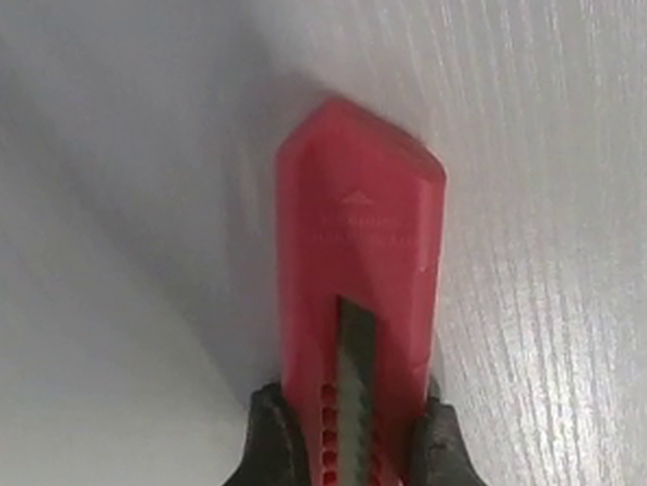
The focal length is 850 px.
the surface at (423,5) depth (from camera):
111 millimetres
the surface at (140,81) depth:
117 millimetres
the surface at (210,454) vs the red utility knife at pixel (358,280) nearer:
the red utility knife at pixel (358,280)
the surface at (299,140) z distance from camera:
113 millimetres
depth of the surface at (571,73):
116 millimetres
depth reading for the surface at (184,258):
133 millimetres
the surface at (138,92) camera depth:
118 millimetres
